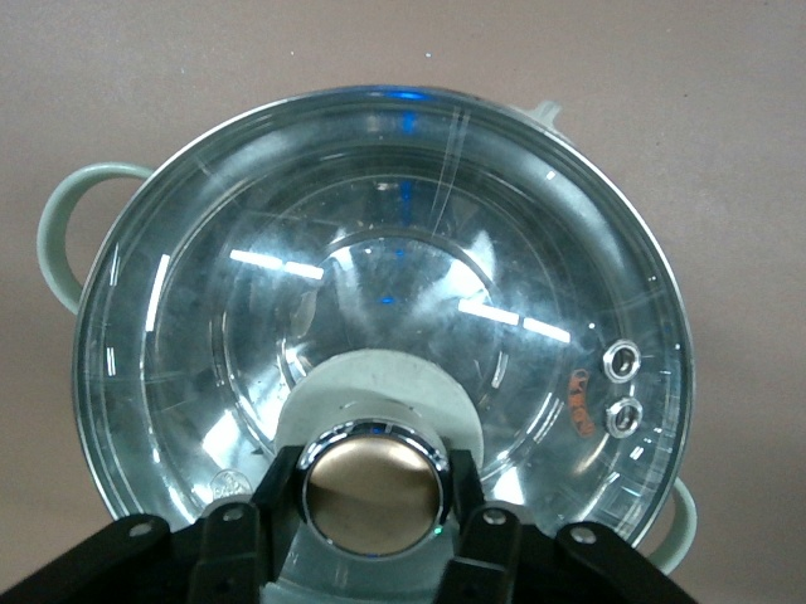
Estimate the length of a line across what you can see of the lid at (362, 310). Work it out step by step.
True size ≈ 22.7 cm
Opposite edges: (84, 302), (686, 320)
Apparent size = √((686 - 84)² + (320 - 302)²) = 602 px
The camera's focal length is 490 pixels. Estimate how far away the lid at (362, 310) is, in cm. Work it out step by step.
Distance = focal length · true size / apparent size = 490 · 22.7 / 602 = 18.5 cm
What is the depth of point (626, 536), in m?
0.191
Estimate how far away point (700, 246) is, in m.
0.302
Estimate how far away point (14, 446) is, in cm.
34.5
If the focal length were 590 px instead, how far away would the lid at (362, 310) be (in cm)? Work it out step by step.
Distance = focal length · true size / apparent size = 590 · 22.7 / 602 = 22.2 cm
